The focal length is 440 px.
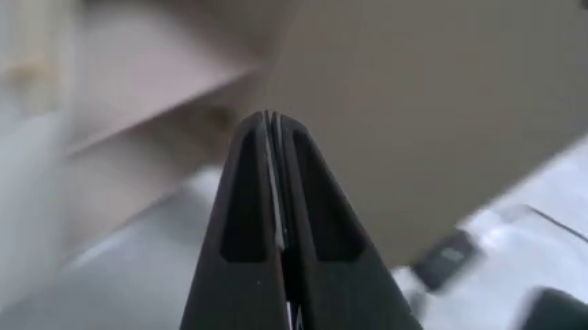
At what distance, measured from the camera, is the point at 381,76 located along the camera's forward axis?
62.0 centimetres

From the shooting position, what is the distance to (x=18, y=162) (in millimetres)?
377

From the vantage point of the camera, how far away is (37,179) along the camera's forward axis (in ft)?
1.385

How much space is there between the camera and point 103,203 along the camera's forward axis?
727 mm

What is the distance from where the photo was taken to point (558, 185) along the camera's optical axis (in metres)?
1.564

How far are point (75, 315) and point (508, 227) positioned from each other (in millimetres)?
1184

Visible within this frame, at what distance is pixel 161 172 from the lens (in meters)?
0.818

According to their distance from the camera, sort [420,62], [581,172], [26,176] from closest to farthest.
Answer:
[26,176]
[420,62]
[581,172]

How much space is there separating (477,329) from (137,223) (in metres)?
0.823

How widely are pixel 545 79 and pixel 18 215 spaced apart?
0.604 metres

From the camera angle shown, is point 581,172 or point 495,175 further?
point 581,172

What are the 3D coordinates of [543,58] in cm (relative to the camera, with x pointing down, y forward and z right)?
(-11.8, 51.6, 27.3)

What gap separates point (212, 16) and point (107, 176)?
13.21 inches

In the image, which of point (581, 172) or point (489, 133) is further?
point (581, 172)

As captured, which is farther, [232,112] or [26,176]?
[232,112]

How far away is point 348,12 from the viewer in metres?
0.591

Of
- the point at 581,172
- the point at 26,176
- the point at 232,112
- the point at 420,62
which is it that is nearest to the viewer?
the point at 26,176

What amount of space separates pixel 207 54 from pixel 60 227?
0.330m

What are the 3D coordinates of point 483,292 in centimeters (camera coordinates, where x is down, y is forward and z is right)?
(31.9, 117.3, 46.6)

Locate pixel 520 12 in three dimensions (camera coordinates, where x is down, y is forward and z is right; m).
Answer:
(-0.166, 0.503, 0.243)

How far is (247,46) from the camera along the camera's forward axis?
2.333 feet

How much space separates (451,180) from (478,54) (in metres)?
0.187

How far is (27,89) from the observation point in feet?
1.037
